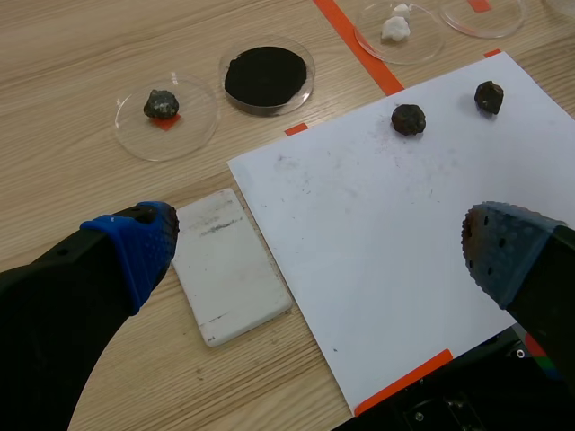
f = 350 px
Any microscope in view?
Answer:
no
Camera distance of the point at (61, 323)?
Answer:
6.7 cm
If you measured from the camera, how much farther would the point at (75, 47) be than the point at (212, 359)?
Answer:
12.1 cm
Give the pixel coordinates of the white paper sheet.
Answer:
(386, 233)
